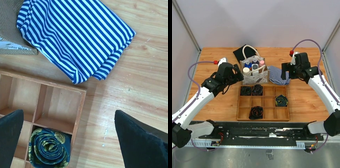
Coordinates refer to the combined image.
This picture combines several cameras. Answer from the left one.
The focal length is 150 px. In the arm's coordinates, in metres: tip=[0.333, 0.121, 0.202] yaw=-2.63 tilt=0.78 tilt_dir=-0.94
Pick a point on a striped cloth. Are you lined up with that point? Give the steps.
Striped cloth: at (76, 35)
Spot straight below the gripper: (80, 97)
Error right in the picture ≈ -0.011 m
Error up in the picture ≈ 0.121 m
Picture right, in the arm's axes = (cos(yaw), sin(yaw)) = (cos(-2.63), sin(-2.63)) = (-0.872, -0.490)
Picture up, in the arm's axes = (-sin(yaw), cos(yaw)) = (0.490, -0.872)
Move = error right × picture right + error up × picture up = -0.011 × (-0.872, -0.490) + 0.121 × (0.490, -0.872) = (0.069, -0.100) m
Target = tip + move = (0.333, 0.121) + (0.069, -0.100) = (0.402, 0.021) m
Distance to move = √(0.069² + (-0.100)²) = 0.121 m
Lined up (within 0.02 m)? 0.121 ≥ 0.02, so no
